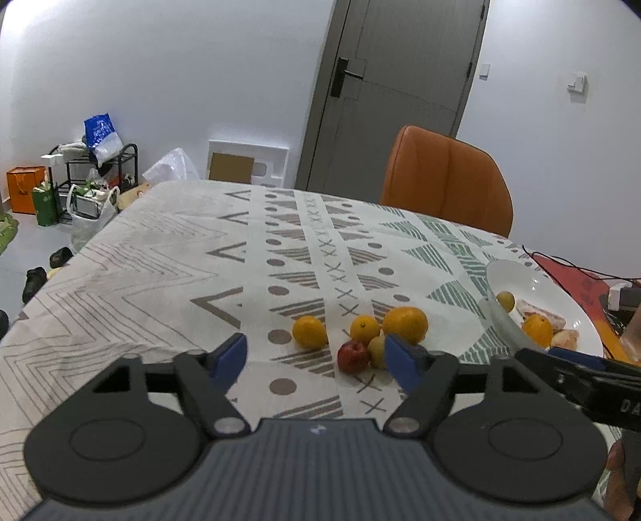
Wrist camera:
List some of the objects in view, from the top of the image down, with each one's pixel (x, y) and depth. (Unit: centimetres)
1. gray door: [398, 63], 132.0 cm
2. blue plastic package: [102, 138], 124.0 cm
3. white plastic bag: [176, 165], 135.9 cm
4. brown cardboard piece: [223, 167], 153.7 cm
5. brown leather chair: [428, 172], 73.3 cm
6. brown cardboard piece: [125, 199], 135.7 cm
7. white plastic bag: [83, 229], 121.2 cm
8. white bowl: [526, 284], 35.2 cm
9. green fruit: [506, 299], 30.2 cm
10. orange fruit: [410, 324], 22.9 cm
11. orange fruit: [537, 327], 25.0 cm
12. orange fruit: [363, 328], 22.9 cm
13. orange fruit: [308, 332], 21.9 cm
14. green fruit: [376, 347], 21.4 cm
15. red fruit: [353, 357], 20.7 cm

